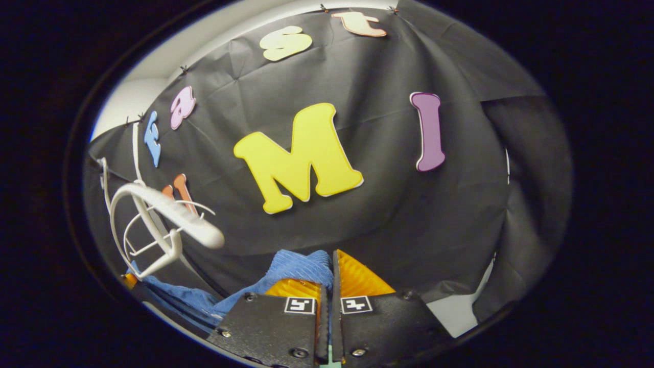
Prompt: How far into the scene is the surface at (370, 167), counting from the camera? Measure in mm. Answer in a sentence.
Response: The surface at (370, 167) appears at a camera distance of 467 millimeters.

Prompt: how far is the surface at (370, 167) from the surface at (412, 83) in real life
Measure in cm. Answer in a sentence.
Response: The surface at (412, 83) and the surface at (370, 167) are 35.6 centimeters apart.

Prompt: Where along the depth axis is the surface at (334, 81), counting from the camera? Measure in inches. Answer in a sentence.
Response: Looking through the camera, the surface at (334, 81) is about 16.0 inches away.

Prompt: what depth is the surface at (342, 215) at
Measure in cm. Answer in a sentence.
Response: Along the camera's viewing axis, the surface at (342, 215) is 52.1 centimeters out.

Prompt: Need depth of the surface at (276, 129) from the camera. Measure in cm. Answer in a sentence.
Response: From the lens, the surface at (276, 129) is about 45.6 centimeters away.

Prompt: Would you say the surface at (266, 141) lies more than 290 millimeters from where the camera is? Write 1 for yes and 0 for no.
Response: 1

